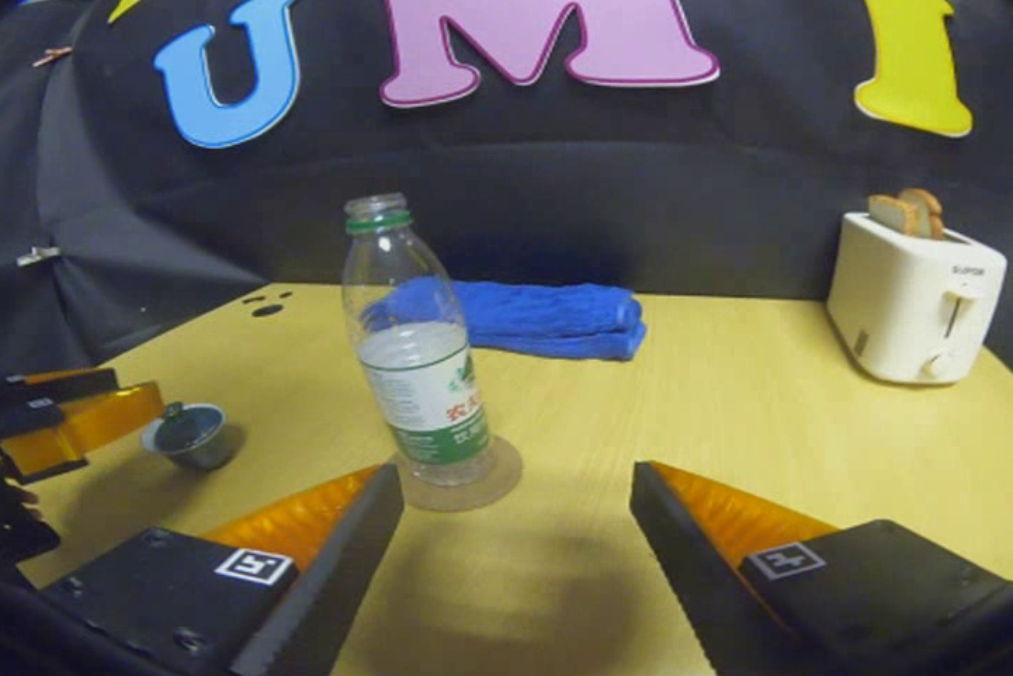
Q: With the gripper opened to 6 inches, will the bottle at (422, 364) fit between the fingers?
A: Yep
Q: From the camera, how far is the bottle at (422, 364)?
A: 9.9 inches or so.
